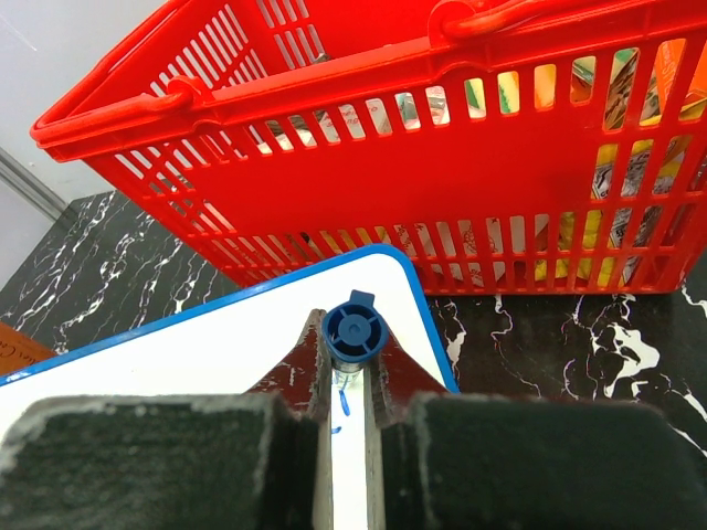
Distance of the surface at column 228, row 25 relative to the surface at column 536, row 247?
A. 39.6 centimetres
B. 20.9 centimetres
A.
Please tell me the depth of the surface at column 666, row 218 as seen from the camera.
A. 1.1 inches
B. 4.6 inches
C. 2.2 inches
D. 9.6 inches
D.
